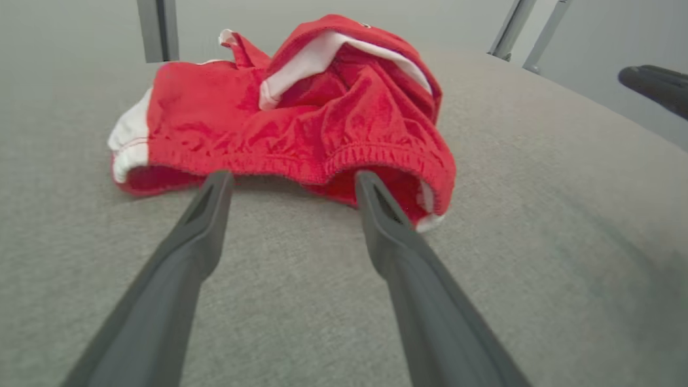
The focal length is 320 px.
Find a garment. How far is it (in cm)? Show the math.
Location: (311, 114)
Edge pixels: (145, 93), (436, 129)
Size in the image = sqrt((436 - 145)^2 + (129 - 93)^2) = 293 px
Actual size ≈ 17.9 cm
Distance = focal length * actual size / size in the image = 320 * 17.9 / 293 = 19.5 cm
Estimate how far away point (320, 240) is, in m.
0.180
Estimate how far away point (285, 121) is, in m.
0.209
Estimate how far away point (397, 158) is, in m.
0.163
